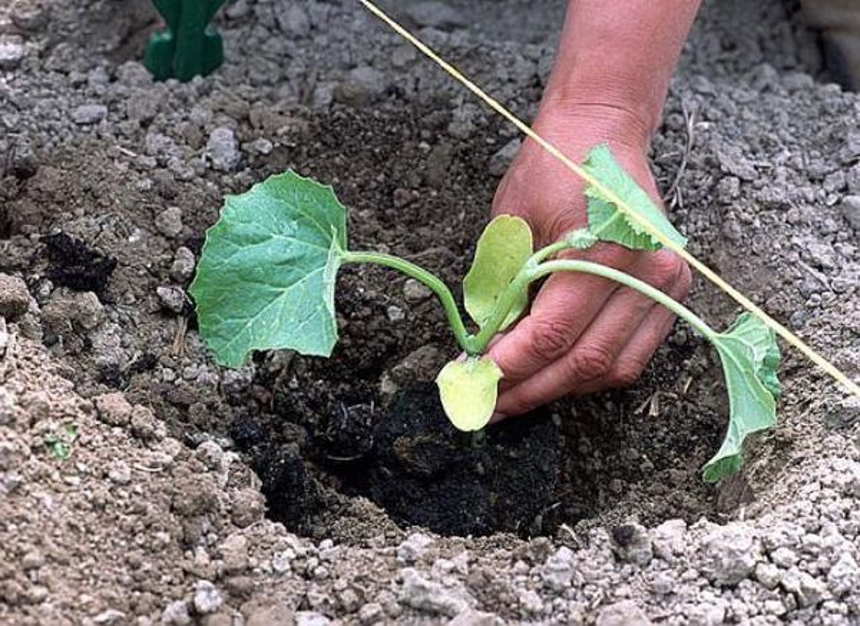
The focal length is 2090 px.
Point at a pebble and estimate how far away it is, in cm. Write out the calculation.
Position in the image: (430, 595)
Edge pixels: (403, 583), (467, 608)
Size in the image = √((467 − 403)² + (608 − 583)²) = 69 px
Actual size ≈ 2.7 cm
Distance = focal length × actual size ÷ size in the image = 2090 × 2.7 ÷ 69 = 81.8 cm
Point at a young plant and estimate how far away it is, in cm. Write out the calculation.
Position in the image: (311, 249)
Edge pixels: (204, 258), (771, 335)
Size in the image = √((771 − 204)² + (335 − 258)²) = 572 px
Actual size ≈ 24.1 cm
Distance = focal length × actual size ÷ size in the image = 2090 × 24.1 ÷ 572 = 88.1 cm
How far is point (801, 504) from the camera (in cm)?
86.6
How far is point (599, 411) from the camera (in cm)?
98.8
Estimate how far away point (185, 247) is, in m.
0.988
